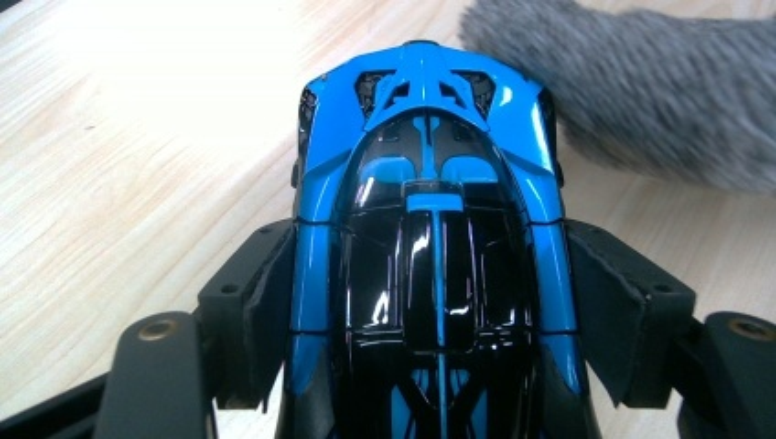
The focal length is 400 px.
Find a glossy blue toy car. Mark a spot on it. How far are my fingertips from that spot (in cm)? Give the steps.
Where the fingertips would meet: at (422, 246), depth ≈ 11.4 cm
Glossy blue toy car: at (432, 350), depth ≈ 7.0 cm
Ahead = object depth - fingertip depth = 7.0 - 11.4 = -4.4 cm
Right of the fingertips ≈ -0.2 cm
Down from the fingertips ≈ 1.5 cm
Straight-line distance = √(ahead² + right² + down²) = √((-4.4)² + (-0.2)² + 1.5²) = 4.7 cm
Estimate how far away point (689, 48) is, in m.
0.111
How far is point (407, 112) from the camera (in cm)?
9.3
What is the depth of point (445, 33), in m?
0.228
